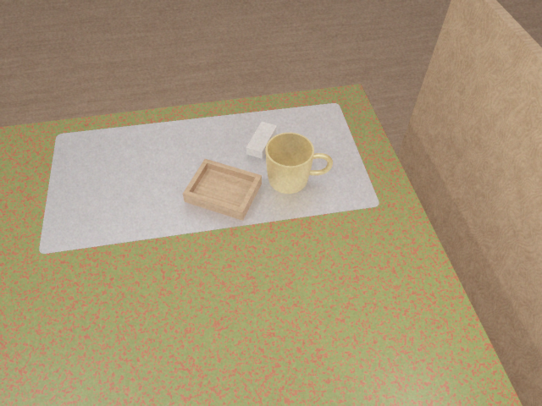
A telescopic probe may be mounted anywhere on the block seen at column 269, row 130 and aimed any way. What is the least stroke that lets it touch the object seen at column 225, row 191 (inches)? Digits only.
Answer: 2.3
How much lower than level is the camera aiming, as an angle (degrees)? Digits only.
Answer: 53
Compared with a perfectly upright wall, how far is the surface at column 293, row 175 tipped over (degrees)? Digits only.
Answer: 2
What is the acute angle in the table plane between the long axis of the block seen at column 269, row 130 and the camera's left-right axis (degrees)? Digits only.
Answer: 69
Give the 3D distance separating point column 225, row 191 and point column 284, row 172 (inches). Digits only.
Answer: 4.7
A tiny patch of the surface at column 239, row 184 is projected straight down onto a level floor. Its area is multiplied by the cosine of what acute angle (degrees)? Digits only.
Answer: 0
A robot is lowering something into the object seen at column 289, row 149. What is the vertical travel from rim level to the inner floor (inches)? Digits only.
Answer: 2.9
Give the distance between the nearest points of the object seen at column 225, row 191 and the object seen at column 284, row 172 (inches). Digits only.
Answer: 0.4
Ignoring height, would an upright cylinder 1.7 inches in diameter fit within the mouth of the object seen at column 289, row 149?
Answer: Yes
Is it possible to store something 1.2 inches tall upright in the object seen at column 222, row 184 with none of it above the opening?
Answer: No
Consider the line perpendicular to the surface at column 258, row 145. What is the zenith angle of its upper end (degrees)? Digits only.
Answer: 0
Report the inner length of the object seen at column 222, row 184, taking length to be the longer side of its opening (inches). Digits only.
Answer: 3.8
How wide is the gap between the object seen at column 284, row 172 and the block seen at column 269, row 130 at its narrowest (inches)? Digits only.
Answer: 1.2
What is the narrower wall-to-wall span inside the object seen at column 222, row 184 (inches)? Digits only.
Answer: 2.9
